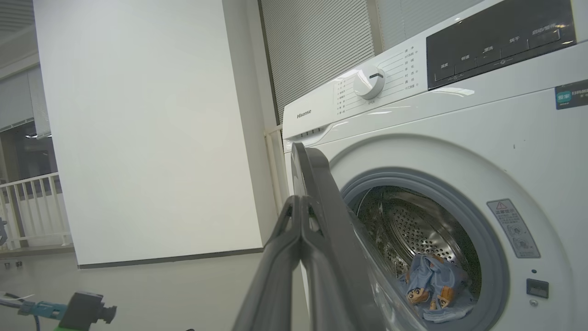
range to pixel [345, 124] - 42 cm
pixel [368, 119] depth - 38 cm
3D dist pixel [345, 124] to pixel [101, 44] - 200 cm
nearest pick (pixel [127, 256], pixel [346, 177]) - pixel [346, 177]
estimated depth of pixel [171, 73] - 147 cm
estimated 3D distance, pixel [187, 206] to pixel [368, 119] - 152 cm
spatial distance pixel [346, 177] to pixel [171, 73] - 152 cm
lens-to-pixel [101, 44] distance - 152 cm
